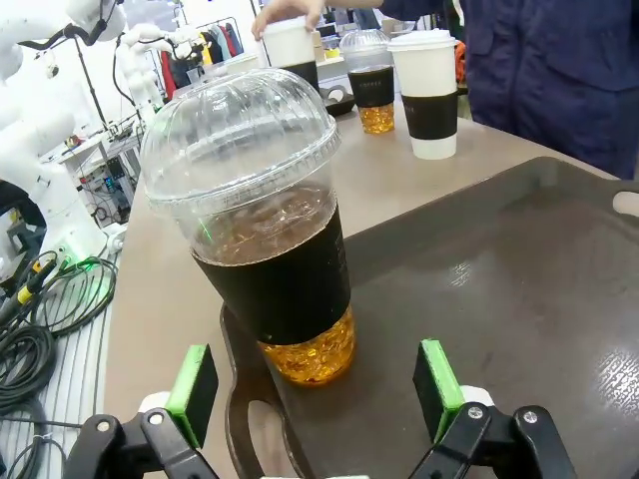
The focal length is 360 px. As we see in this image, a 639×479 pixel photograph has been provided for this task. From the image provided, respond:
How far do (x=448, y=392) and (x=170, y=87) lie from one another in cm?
436.0

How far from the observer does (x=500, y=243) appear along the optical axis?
289 millimetres

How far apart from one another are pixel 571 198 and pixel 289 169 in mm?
335

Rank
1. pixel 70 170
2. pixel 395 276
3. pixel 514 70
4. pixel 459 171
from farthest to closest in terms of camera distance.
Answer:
pixel 70 170 > pixel 514 70 > pixel 459 171 > pixel 395 276

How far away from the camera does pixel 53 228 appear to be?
2.253 feet

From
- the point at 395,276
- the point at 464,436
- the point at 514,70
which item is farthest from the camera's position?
the point at 514,70

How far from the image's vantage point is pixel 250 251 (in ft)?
0.466

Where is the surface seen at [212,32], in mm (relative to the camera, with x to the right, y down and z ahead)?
(-1238, -2471, 3492)

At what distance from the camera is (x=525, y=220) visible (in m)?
0.306

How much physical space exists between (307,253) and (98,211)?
127.71 inches

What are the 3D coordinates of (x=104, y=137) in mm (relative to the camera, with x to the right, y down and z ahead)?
(-1536, -792, 2167)

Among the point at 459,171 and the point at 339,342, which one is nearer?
the point at 339,342

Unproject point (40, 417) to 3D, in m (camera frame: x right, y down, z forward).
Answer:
(-0.434, 0.262, 0.392)

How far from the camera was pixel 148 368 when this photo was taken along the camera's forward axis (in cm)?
26.3

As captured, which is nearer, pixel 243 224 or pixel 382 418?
pixel 243 224

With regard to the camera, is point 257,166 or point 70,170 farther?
point 70,170

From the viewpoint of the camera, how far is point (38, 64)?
1777mm

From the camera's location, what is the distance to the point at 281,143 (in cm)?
12.8

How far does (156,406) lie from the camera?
96 mm

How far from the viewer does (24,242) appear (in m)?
2.715

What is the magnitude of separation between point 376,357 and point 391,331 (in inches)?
0.95

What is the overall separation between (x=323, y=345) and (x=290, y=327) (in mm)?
30

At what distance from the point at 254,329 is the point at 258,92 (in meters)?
0.115
